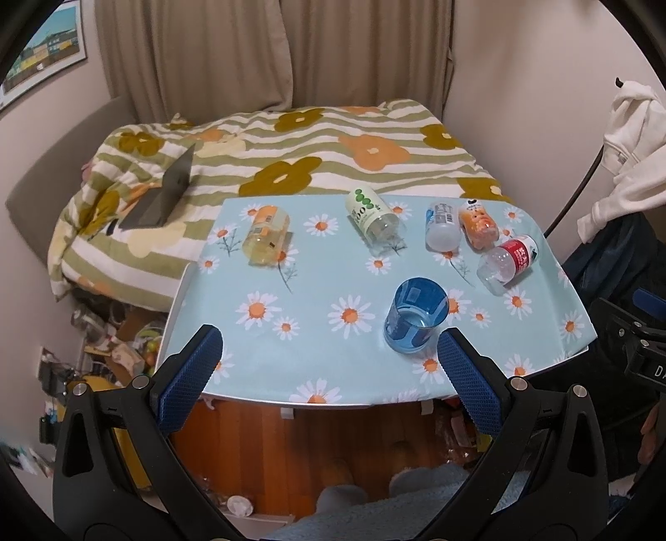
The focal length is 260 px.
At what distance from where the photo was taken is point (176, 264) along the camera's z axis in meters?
0.696

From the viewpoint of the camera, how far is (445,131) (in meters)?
1.081

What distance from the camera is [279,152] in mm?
1003

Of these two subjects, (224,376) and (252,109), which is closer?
(224,376)

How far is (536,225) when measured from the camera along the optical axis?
16.81 inches

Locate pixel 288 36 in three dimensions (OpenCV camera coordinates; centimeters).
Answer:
(-23.7, -120.5, 102.0)

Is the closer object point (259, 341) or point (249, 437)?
point (259, 341)

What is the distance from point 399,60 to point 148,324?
6.443ft

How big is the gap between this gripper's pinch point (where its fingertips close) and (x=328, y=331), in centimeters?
21.5

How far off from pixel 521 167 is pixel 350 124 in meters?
0.806

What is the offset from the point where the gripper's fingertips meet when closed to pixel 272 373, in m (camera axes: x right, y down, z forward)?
(-0.075, 0.116, 0.164)

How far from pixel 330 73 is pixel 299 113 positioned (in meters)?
0.354

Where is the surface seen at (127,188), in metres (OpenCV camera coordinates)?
(-0.896, -0.288, 0.833)

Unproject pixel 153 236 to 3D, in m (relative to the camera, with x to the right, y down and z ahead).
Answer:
(-0.597, -0.059, 0.711)

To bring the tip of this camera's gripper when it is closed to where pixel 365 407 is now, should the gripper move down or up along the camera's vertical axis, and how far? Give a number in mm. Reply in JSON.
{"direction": "down", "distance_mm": 152}

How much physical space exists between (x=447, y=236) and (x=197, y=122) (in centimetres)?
174.9

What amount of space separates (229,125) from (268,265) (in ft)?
3.739

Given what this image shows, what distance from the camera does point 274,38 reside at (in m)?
0.960

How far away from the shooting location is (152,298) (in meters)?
0.719

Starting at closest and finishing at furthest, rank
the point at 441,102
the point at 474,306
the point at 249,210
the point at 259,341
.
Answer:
the point at 259,341 < the point at 474,306 < the point at 249,210 < the point at 441,102

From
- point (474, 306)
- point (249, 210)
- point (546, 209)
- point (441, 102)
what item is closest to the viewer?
point (474, 306)

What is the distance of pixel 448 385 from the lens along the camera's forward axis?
0.275 metres

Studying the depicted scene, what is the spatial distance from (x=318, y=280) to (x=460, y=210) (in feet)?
0.975

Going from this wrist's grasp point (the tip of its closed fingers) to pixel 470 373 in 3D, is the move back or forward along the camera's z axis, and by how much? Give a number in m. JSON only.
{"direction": "back", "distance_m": 0.053}

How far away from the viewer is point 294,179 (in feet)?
2.761

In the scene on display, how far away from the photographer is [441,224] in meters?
0.385
